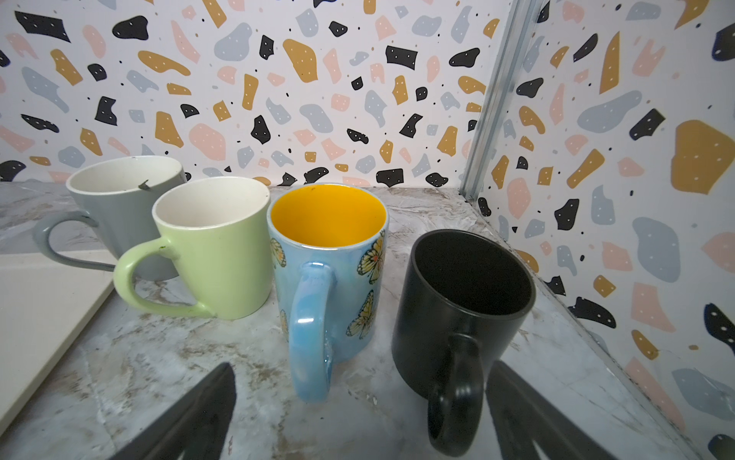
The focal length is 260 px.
Does reaching the pale grey mug at pixel (123, 213) mean moving the hand left or right?
Answer: Left
Does reaching the lime-green mug at pixel (210, 213) mean moving the hand left or right?
Answer: Left
Does reaching the black mug at pixel (445, 315) mean moving the hand left or right?
Answer: Right
Estimate how much forward motion is left before the fingertips draw level with the black mug at pixel (445, 315).
Answer: 5.0 centimetres
